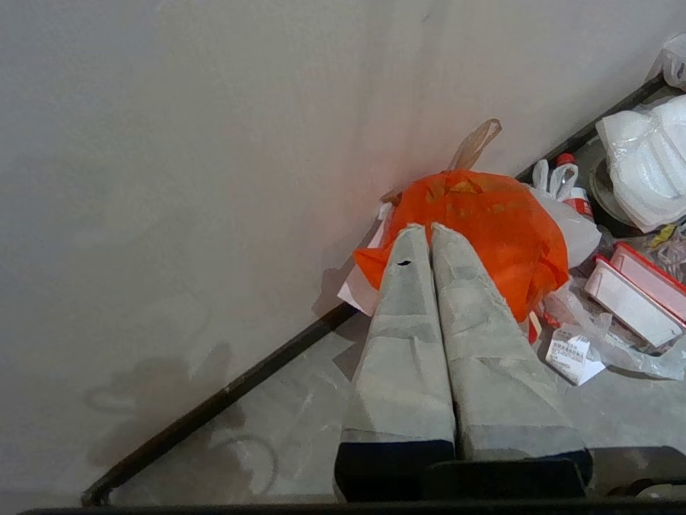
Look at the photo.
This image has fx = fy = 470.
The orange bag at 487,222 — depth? It's about 50.3 centimeters away.
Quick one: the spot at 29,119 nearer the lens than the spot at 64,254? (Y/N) Y
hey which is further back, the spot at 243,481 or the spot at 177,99 I'd go with the spot at 243,481.
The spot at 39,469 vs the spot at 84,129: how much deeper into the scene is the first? 26.4 centimeters more distance.
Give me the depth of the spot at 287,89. Around 38.0 centimeters.
